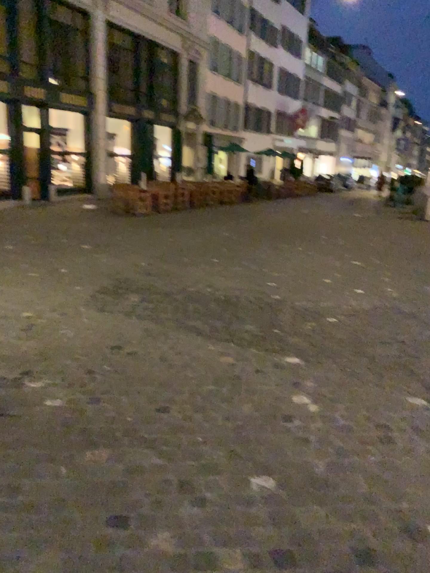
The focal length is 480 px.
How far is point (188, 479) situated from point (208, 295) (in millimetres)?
2776

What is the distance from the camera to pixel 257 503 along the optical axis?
1.87 meters

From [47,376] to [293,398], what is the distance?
1.50 meters

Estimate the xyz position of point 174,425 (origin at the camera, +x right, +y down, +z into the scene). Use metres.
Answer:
(-0.20, 0.73, 2.41)

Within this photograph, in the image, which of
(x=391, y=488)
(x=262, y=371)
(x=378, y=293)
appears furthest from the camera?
(x=378, y=293)

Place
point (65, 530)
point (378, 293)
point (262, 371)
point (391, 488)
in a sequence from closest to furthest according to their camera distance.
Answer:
point (65, 530), point (391, 488), point (262, 371), point (378, 293)

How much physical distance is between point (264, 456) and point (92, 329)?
2.06 meters

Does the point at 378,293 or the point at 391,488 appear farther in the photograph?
the point at 378,293

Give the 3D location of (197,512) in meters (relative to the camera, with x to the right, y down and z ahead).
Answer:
(-0.06, 0.89, 1.81)

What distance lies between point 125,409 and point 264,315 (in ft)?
6.09

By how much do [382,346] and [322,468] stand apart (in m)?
1.60

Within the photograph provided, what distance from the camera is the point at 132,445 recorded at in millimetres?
2232

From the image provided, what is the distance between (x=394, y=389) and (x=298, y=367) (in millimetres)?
601

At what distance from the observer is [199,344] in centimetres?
347

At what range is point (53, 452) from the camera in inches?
85.2

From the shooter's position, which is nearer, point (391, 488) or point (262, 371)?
point (391, 488)

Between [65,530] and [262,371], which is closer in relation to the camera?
[65,530]

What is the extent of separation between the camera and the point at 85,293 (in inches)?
188

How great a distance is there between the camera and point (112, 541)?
166cm

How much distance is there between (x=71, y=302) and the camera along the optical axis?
4.47 metres

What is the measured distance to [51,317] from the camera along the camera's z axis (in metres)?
4.02

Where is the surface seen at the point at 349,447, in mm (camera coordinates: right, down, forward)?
(637, 789, 2242)

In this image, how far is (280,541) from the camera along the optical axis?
1.69m
